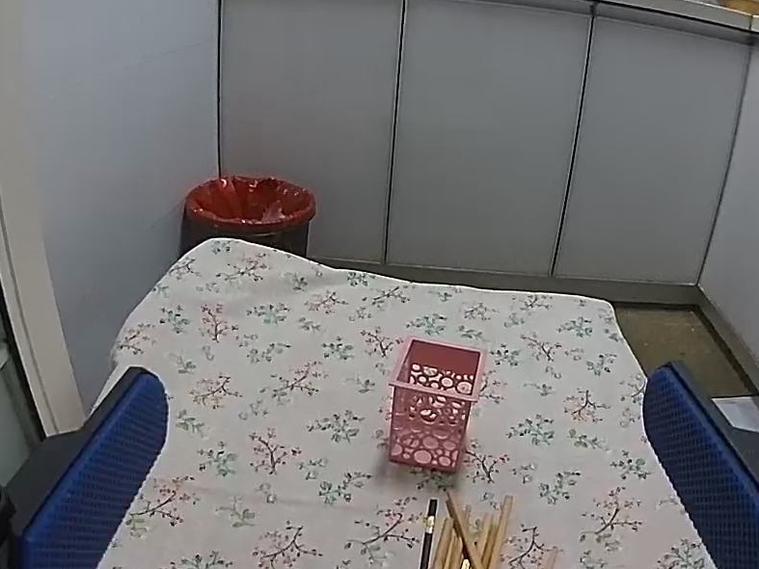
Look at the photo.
how far away is the pink perforated holder from the camera in this shot
[a] 33.2 cm [b] 14.7 cm [c] 22.0 cm [d] 49.9 cm
=> d
Is the pink perforated holder small enough across to fit a 2.8 cm opening?
[a] No [b] Yes
=> a
